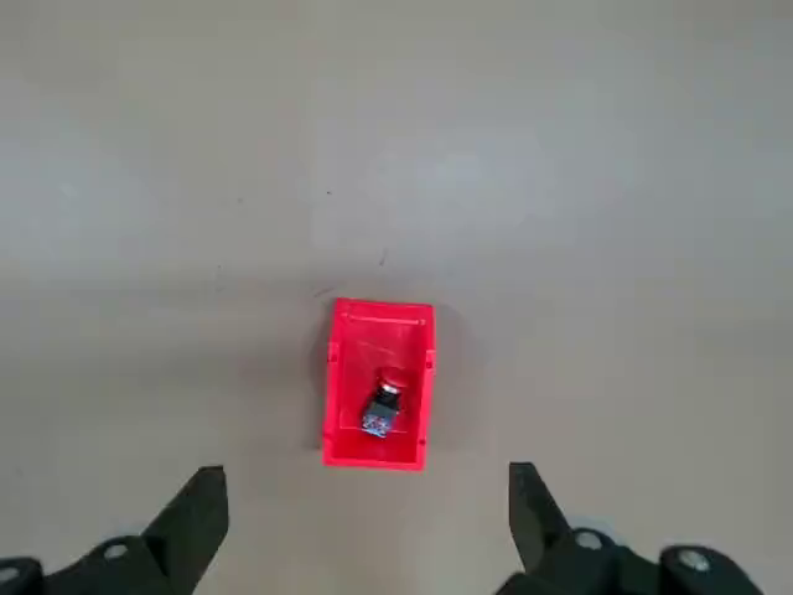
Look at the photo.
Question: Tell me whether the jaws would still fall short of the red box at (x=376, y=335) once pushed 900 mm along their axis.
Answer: no

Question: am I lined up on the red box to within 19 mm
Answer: no

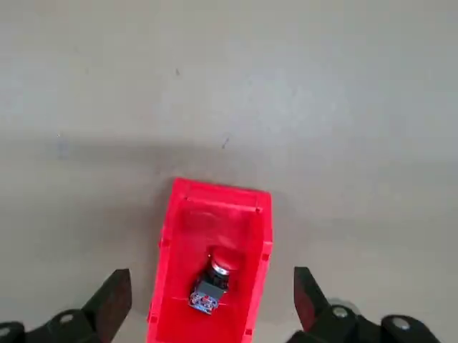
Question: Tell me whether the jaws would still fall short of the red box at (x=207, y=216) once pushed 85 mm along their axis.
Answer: yes

